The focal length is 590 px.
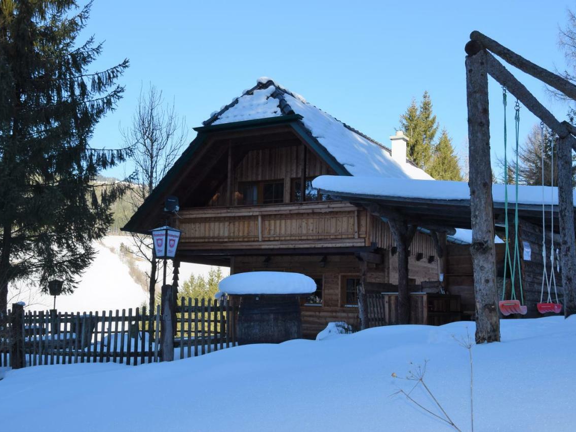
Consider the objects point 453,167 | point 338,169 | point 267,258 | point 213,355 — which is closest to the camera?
point 213,355

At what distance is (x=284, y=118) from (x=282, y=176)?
2698 mm

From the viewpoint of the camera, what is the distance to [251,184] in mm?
18716

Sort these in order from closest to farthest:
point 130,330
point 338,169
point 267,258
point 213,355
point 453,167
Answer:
1. point 213,355
2. point 130,330
3. point 338,169
4. point 267,258
5. point 453,167

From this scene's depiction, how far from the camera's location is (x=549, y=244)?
41.3 ft

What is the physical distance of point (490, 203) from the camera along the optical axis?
6.49 m

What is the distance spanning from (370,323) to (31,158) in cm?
999

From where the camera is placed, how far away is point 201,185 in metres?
18.6

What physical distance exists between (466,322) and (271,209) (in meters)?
8.13

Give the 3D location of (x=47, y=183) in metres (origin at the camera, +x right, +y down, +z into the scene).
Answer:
(-6.88, -0.93, 17.01)

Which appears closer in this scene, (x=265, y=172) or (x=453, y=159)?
(x=265, y=172)

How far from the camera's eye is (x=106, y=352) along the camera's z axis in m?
11.4

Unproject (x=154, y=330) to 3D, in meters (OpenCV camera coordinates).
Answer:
(-2.60, 2.25, 11.57)

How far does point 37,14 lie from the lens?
17.3m

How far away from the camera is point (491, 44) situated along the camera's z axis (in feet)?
21.6

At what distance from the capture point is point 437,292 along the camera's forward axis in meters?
15.0

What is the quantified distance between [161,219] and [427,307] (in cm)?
920

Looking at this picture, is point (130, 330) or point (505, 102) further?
point (130, 330)

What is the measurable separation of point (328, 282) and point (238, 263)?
317 centimetres

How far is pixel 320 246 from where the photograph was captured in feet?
50.7

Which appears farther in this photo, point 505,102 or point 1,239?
point 1,239

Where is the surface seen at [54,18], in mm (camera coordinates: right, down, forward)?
(-6946, -5879, 17682)

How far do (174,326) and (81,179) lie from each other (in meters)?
7.97
